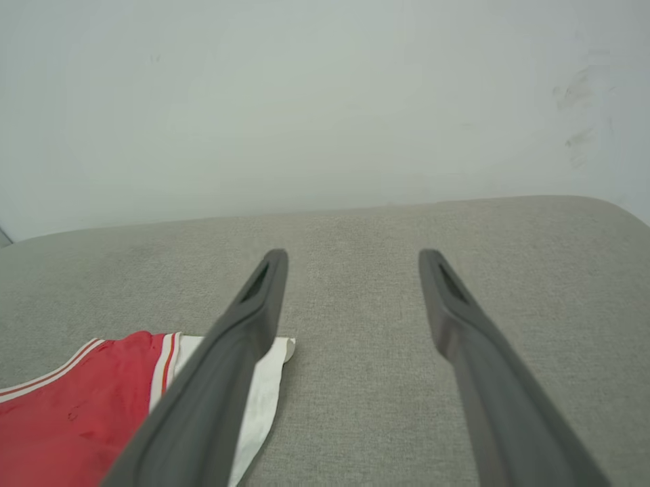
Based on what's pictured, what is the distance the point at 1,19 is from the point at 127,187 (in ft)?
1.207

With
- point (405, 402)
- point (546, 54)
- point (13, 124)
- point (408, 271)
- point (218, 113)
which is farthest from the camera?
point (13, 124)

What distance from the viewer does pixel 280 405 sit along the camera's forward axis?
26.3 centimetres

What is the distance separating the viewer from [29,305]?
0.437 m

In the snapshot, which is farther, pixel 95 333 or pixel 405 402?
pixel 95 333

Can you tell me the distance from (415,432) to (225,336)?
20.8 centimetres

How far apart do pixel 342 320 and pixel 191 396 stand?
10.33 inches

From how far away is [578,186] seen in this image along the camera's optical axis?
0.607 meters

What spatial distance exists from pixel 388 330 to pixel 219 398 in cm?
25.2

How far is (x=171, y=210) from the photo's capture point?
79.1cm

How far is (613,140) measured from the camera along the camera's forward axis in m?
0.550

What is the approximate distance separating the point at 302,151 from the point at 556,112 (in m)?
0.468

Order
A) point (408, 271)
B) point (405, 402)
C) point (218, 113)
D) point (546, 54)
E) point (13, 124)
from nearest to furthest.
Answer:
1. point (405, 402)
2. point (408, 271)
3. point (546, 54)
4. point (218, 113)
5. point (13, 124)

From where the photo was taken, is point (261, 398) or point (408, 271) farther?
point (408, 271)

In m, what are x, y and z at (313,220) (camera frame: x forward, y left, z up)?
(0.501, 0.017, 0.036)

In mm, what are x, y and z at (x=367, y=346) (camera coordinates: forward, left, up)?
(291, -37, -91)

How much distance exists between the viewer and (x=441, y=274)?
9.2 centimetres

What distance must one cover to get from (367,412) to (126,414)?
0.637 feet

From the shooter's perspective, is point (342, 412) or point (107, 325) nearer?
point (342, 412)

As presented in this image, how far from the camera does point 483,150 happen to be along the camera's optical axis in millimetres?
600

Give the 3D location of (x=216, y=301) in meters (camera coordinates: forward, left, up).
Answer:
(0.374, 0.120, -0.064)

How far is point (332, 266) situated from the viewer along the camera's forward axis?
39.0 cm

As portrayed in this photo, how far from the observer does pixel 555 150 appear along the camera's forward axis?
0.578m
